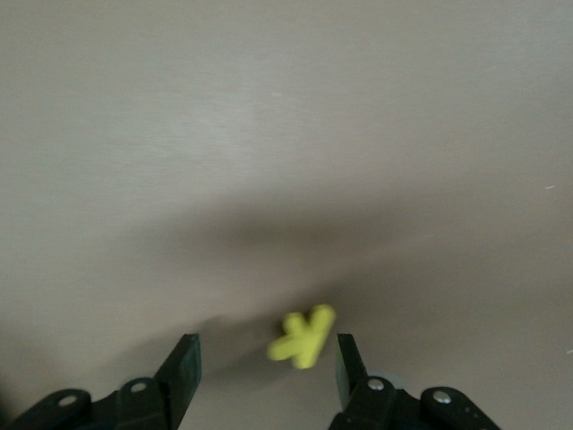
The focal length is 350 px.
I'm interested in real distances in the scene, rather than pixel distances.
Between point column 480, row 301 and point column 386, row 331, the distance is 2.2 inches.
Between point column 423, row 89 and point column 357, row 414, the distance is 6.0 inches.
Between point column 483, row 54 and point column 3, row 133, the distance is 9.3 inches.
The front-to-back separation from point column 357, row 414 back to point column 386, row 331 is 3.7 inches.
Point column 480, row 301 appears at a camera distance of 7.5 inches.
